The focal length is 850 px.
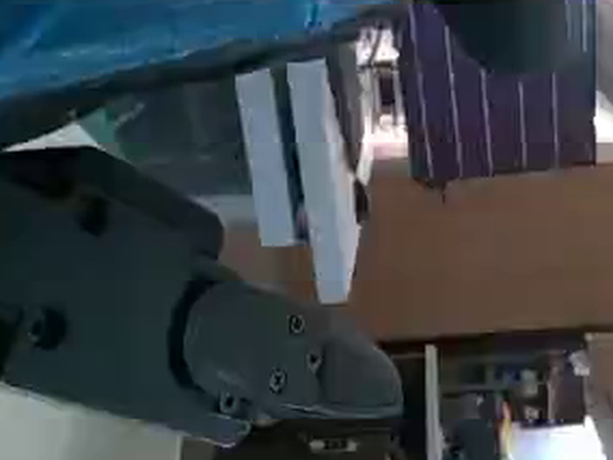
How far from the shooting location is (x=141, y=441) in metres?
0.481

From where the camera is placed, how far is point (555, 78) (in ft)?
5.072

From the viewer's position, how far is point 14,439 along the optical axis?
41.5cm

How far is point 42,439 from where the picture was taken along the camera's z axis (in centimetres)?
44.1

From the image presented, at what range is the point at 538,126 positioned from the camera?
1590 millimetres

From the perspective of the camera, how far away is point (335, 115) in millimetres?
1563

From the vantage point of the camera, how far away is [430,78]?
160.1 cm

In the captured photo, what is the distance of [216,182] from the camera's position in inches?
71.06
